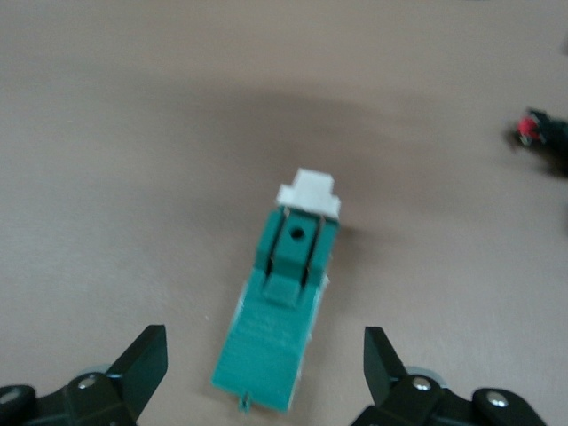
Q: What's the depth to the surface at (264, 125), in cm?
A: That's 30.5 cm.
Q: Need depth of the surface at (134, 335) from the camera. Measure in cm.
A: Roughly 22.0 cm from the viewpoint.
Q: Depth check: which is nearer the camera, the surface at (93, 196) or the surface at (311, 396)?
A: The surface at (311, 396) is the nearer one.
Q: If I'm looking through this camera, how far away is the surface at (429, 143), in cm?
A: About 29.3 cm from the camera.
